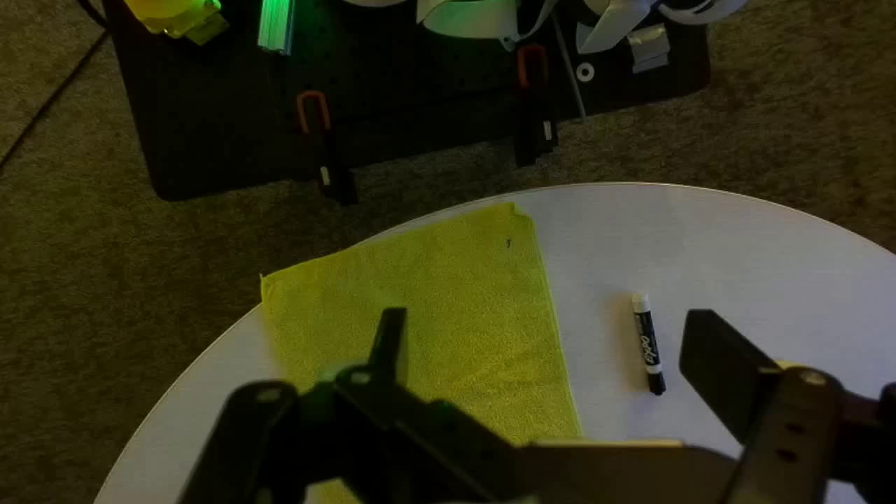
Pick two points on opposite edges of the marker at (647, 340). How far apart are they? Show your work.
Physical size ≈ 12.0 cm
Edge pixels: (639, 294), (658, 394)
Apparent size = √((658 - 639)² + (394 - 294)²) = 102 px
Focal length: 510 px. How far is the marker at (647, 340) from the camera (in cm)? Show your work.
Distance from the camera = focal length × physical size / apparent size = 510 × 12.0 / 102 = 60.0 cm
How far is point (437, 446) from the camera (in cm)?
8.6
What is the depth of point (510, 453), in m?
0.09
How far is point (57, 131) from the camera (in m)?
1.27
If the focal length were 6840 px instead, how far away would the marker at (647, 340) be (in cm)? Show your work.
Distance from the camera = focal length × physical size / apparent size = 6840 × 12.0 / 102 = 804.7 cm
